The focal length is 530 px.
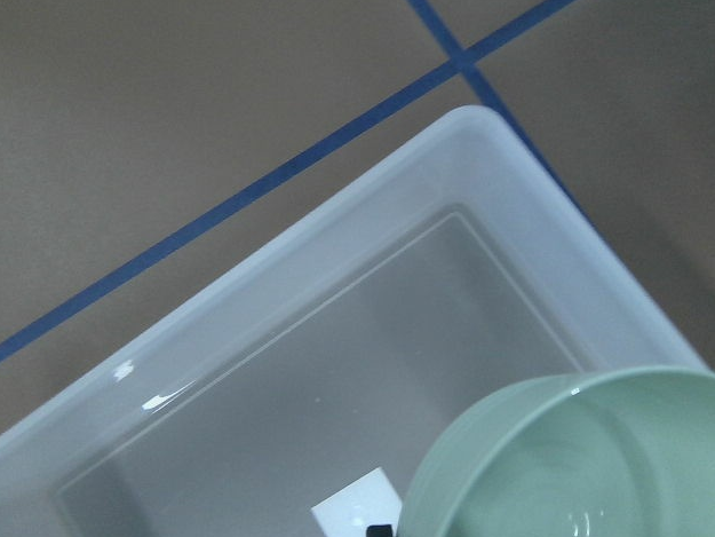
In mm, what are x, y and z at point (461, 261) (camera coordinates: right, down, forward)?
(58, -4, 295)

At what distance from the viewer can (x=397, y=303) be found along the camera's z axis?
0.972 feet

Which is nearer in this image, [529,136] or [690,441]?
[690,441]

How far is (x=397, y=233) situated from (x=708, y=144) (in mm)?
175

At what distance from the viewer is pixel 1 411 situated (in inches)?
12.57

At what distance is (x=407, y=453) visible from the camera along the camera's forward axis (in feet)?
0.94

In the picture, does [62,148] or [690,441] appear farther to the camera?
[62,148]

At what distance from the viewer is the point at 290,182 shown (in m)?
0.31

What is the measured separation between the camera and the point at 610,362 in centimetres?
27.2

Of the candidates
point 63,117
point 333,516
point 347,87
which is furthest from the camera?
point 63,117

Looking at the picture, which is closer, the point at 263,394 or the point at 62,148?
the point at 263,394

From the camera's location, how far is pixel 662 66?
0.968 ft

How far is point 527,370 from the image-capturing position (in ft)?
0.93

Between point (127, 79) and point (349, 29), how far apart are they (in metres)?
0.14

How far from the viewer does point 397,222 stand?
0.30 m

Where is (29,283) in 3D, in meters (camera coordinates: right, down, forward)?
(-0.201, 0.009, 0.327)

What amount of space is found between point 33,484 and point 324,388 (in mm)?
176

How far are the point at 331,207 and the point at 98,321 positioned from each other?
0.19m

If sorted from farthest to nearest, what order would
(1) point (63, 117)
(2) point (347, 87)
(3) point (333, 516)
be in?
(1) point (63, 117) > (2) point (347, 87) > (3) point (333, 516)

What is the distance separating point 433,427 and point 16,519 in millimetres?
241

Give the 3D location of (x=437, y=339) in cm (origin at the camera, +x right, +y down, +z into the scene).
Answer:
(4.4, 3.9, 29.1)

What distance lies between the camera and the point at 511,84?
305 millimetres

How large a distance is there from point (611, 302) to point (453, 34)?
184 mm
